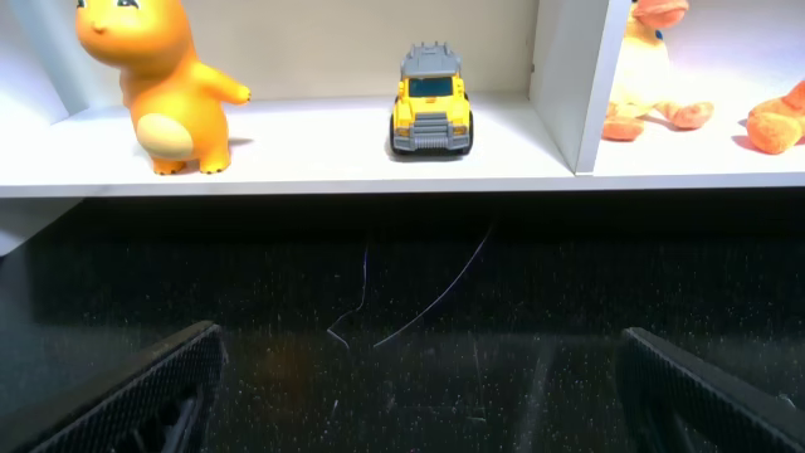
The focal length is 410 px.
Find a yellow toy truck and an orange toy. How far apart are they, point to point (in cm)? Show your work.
Yellow toy truck: at (432, 117), depth ≈ 30.7 cm
Orange toy: at (775, 125), depth ≈ 30.1 cm
Difference across the image ≈ 25.6 cm
Depth difference = 30.7 − 30.1 = 0.6 cm
Straight-line distance = √(difference across the image² + depth difference²) = √(25.6² + 0.6²) = 25.6 cm
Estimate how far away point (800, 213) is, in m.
0.404
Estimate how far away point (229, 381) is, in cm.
27.0
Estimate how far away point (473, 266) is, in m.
0.359
